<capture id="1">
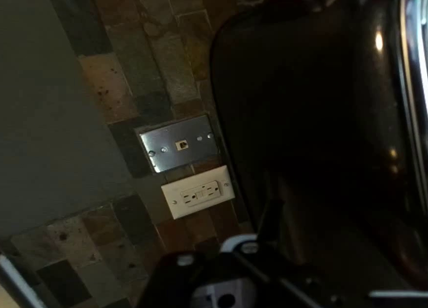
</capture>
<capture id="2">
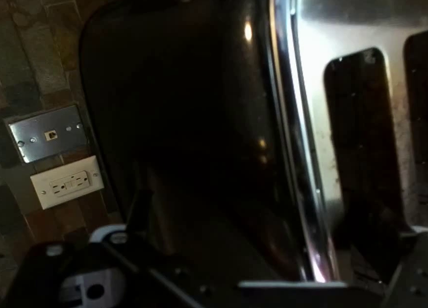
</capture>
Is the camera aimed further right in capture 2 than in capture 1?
Yes.
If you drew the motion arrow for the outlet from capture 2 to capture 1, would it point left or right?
Right.
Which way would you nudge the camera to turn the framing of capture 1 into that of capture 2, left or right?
Right.
